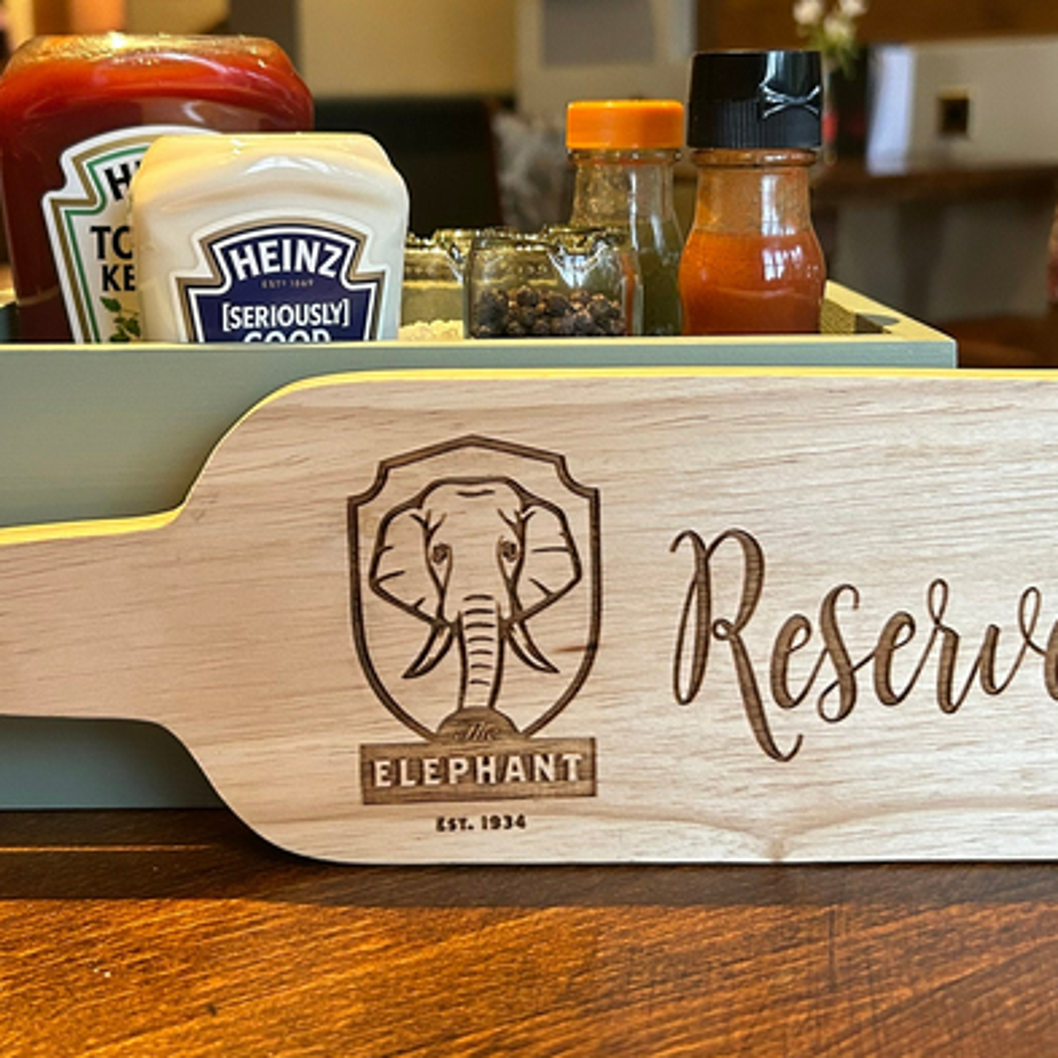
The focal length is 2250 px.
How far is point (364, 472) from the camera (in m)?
0.56
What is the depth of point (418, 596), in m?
0.56
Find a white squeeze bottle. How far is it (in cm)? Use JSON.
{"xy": [267, 238], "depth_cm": 60.0}
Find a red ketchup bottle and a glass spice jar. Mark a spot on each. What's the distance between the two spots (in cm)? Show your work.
Red ketchup bottle: pixel (100, 154), depth ≈ 65.4 cm
Glass spice jar: pixel (633, 189), depth ≈ 71.1 cm
Gap across the image ≈ 15.8 cm
Depth gap = 71.1 - 65.4 = 5.7 cm
Total distance = sqrt(gap across the image^2 + depth gap^2) = sqrt(15.8^2 + 5.7^2) = 16.8 cm
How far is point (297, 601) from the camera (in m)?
0.56
